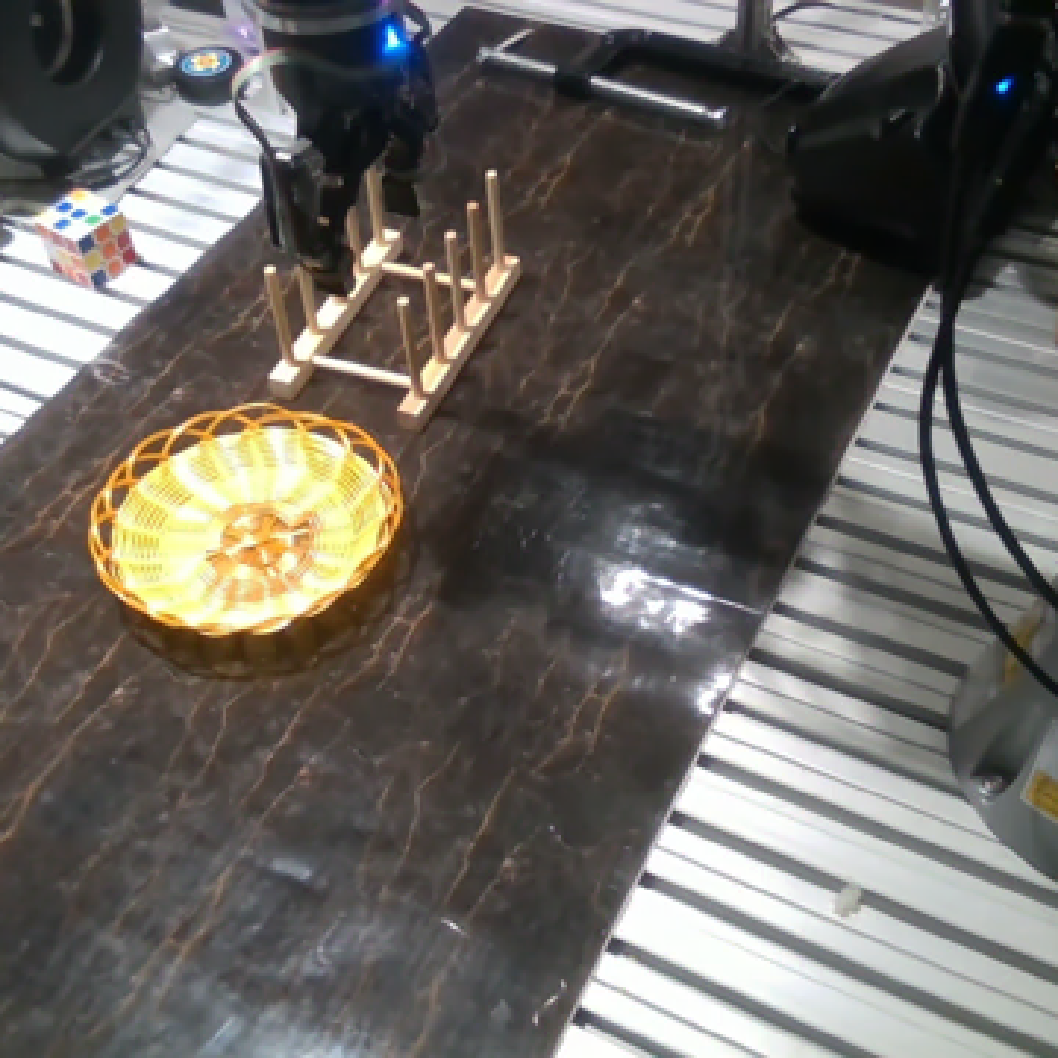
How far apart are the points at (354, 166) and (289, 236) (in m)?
0.053
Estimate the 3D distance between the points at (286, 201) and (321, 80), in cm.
6.6
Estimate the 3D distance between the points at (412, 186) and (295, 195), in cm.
13.1
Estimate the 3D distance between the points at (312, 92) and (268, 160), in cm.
4.2
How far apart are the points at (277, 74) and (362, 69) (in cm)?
5.0
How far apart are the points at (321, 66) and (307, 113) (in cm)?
3.2
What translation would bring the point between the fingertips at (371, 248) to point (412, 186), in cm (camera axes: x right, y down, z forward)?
2.4, -4.0, 0.9
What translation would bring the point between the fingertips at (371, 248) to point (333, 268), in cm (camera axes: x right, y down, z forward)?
-1.6, 2.1, -4.6
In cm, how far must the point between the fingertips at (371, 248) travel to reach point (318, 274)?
5.9
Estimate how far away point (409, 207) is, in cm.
85.1
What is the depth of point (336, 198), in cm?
75.3
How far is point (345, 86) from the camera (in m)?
0.706
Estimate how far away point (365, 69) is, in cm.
70.3
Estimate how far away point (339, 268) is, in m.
0.780
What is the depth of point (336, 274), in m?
0.784
